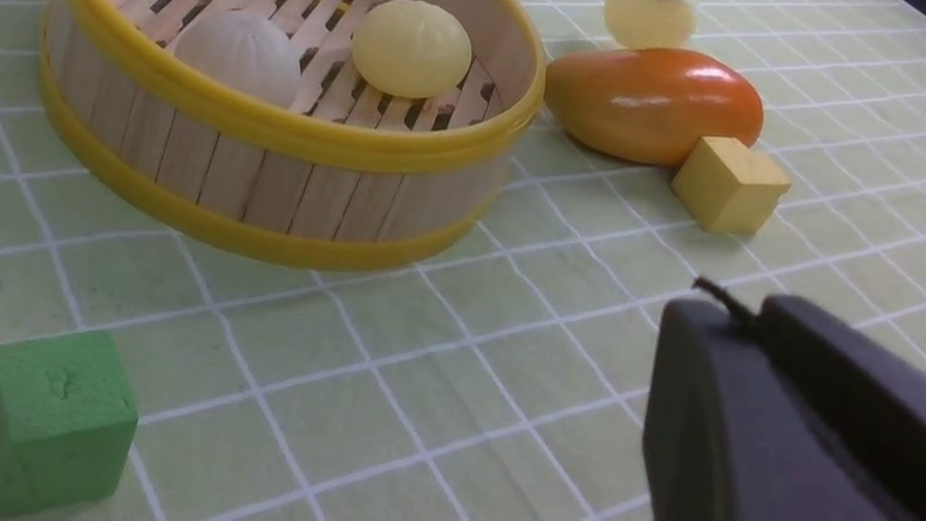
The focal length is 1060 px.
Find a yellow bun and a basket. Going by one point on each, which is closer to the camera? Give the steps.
Yellow bun: pixel (409, 47), depth ≈ 45.5 cm
Basket: pixel (341, 182), depth ≈ 38.4 cm
Comparison: 38.4 < 45.5
Closer to the camera: basket
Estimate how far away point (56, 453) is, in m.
0.28
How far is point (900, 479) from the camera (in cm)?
8.6
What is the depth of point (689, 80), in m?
0.53
